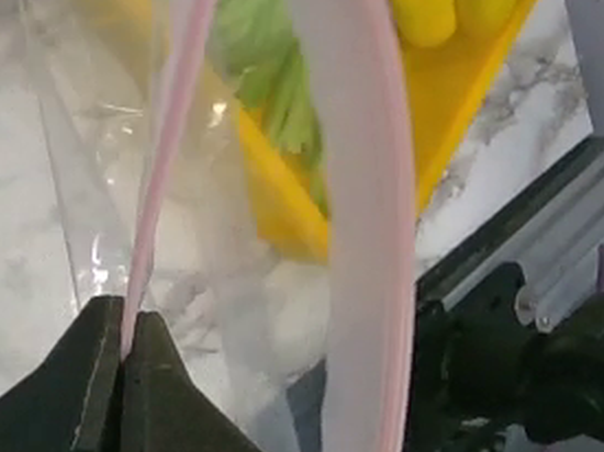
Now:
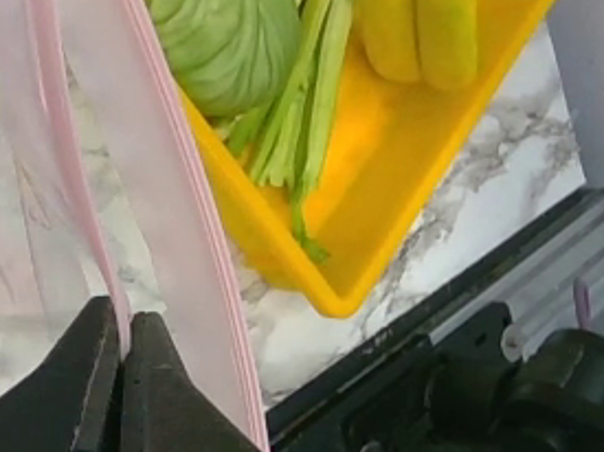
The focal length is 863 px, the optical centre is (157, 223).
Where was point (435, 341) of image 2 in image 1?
[449, 307]
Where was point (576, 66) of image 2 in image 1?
[583, 7]
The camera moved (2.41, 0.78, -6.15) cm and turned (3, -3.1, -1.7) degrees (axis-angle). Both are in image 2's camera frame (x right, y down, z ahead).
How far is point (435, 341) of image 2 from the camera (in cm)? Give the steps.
Match in image 1: (449, 307)
Lens distortion: small
Corrected for the turn = (449, 307) rotated by (-3, 3.1, 1.7) degrees = (501, 365)
Disparity in x = 501 - 435 = 66 px
Pixels from centre = 501 - 157 = 344 px
Depth = (focal length * move right - pixels from centre * move ahead) / disparity = (863 * 2.41 - 344 * (-6.15)) / 66 = (2079.83 - (-2115.6)) / 66 = 4195.43 / 66 = 63.6 cm
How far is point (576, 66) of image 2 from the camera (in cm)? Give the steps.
Match in image 1: (583, 7)
Lens distortion: small
Corrected for the turn = (583, 7) rotated by (-3, 3.1, 1.7) degrees = (643, 63)
Disparity in x = 643 - 576 = 67 px
Pixels from centre = 643 - 157 = 486 px
Depth = (focal length * move right - pixels from centre * move ahead) / disparity = (863 * 2.41 - 486 * (-6.15)) / 67 = (2079.83 - (-2988.9)) / 67 = 5068.73 / 67 = 75.7 cm
